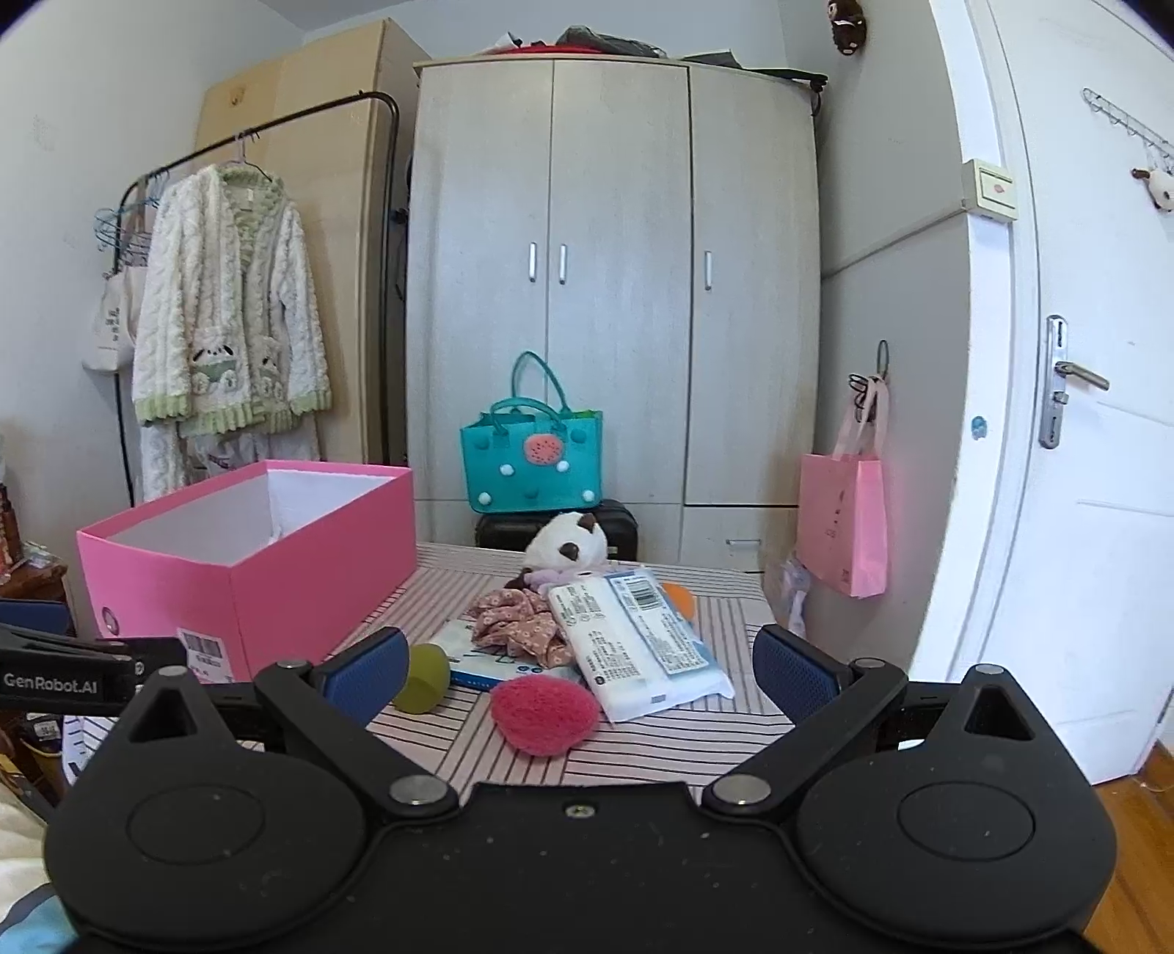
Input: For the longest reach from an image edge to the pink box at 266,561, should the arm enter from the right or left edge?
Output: Right.
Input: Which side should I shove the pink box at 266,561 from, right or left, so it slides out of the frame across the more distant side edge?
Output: Left.
